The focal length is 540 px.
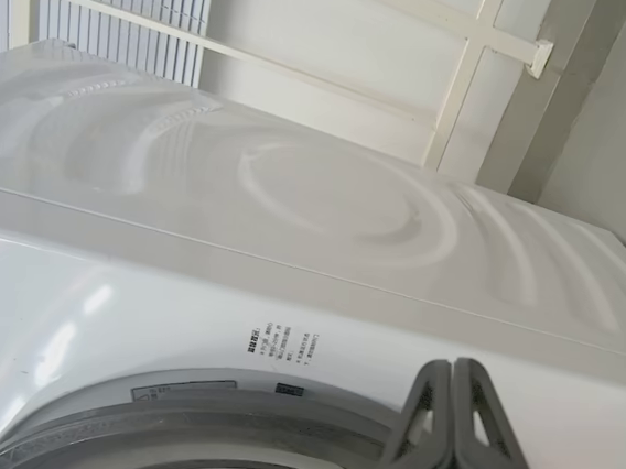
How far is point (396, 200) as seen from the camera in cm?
68.2

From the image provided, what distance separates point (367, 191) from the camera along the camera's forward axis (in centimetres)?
68.4

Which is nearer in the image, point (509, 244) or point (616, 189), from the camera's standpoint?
point (509, 244)

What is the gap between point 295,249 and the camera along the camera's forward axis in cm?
48.2

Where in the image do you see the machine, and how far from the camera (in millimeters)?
(227,221), 500 millimeters

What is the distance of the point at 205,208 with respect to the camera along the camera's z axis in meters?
0.515

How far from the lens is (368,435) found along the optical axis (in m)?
0.405

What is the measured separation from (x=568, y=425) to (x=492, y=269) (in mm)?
186

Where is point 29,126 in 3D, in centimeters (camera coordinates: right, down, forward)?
(-25.1, -9.3, 57.5)

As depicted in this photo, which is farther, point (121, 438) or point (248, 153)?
point (248, 153)

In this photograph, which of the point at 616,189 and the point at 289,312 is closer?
the point at 289,312

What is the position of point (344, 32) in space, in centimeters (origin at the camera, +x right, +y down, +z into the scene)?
(8.2, -46.5, 136.8)

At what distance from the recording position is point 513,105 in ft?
4.434

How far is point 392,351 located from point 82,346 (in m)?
0.235

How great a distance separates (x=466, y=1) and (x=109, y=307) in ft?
3.815

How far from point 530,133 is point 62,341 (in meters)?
1.052

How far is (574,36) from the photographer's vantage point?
1128mm

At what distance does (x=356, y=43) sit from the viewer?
1.372 metres
